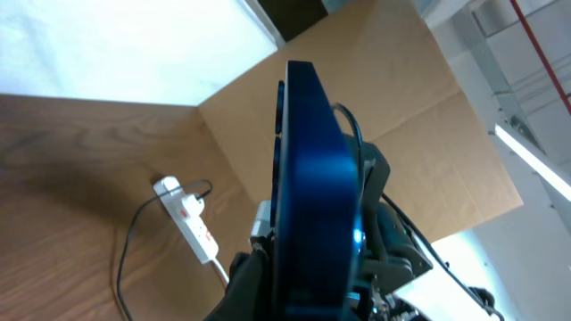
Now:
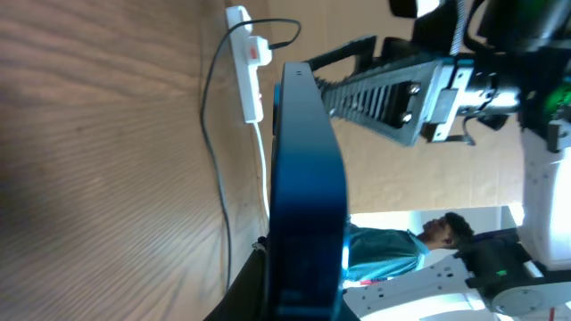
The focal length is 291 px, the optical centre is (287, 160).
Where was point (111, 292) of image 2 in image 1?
out of view
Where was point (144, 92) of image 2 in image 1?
out of view
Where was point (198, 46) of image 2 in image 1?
[127, 246]
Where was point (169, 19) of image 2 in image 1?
[89, 253]
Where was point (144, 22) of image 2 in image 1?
[63, 280]
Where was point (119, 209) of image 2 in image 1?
out of view
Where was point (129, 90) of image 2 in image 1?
out of view
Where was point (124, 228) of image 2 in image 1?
out of view
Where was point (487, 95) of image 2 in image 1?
hidden
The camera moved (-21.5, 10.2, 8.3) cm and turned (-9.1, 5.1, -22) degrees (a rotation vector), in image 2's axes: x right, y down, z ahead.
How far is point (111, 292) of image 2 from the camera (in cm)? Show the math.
Match in image 1: out of view, so can't triangulate
Depth ≈ 20.4 cm
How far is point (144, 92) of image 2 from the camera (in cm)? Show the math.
Match in image 1: out of view, so can't triangulate
Depth ≈ 26.2 cm
